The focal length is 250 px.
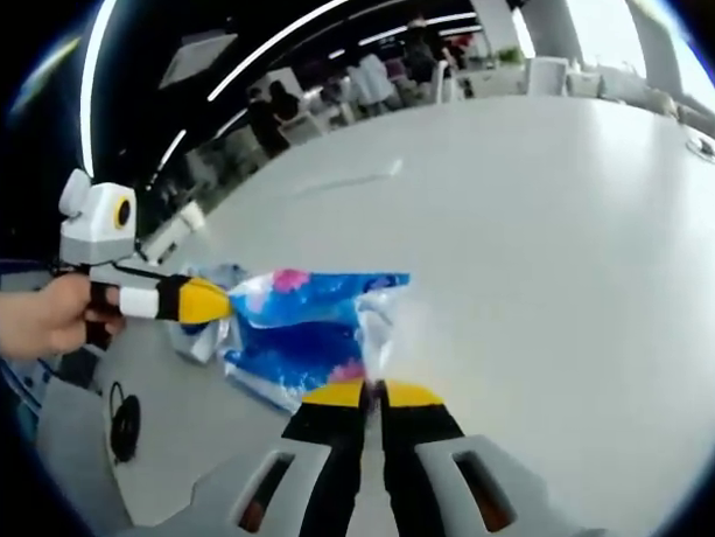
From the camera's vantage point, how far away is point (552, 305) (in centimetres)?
10.7

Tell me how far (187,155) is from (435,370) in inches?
215.75

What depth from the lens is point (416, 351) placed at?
0.13m

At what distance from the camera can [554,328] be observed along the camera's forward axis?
0.10 m

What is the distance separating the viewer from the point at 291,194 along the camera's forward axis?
1.452 feet

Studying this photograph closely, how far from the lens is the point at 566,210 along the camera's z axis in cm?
14.7

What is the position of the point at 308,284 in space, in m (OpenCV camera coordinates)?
(-0.039, 0.013, 0.196)

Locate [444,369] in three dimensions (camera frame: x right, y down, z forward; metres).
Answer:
(0.045, 0.052, 0.114)

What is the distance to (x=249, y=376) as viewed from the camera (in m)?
0.15

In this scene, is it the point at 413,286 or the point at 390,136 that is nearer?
the point at 413,286

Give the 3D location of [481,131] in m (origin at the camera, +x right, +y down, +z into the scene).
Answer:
(0.208, -0.237, 0.337)

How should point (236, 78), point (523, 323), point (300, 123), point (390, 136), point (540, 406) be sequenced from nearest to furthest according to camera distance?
1. point (540, 406)
2. point (523, 323)
3. point (390, 136)
4. point (300, 123)
5. point (236, 78)

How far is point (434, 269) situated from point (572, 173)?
0.665 ft

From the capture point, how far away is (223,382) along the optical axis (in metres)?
0.17

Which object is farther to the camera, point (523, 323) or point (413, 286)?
point (413, 286)

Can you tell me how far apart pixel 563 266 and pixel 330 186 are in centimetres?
33.9

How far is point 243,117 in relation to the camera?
369.8 centimetres

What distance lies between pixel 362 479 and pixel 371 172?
14.34 inches

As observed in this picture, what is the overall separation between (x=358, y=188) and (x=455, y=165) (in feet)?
0.43

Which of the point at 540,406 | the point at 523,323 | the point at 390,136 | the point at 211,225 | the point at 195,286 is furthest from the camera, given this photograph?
the point at 211,225

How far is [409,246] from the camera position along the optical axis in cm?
19.5

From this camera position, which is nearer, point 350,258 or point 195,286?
point 195,286

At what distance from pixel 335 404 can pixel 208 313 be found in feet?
0.43
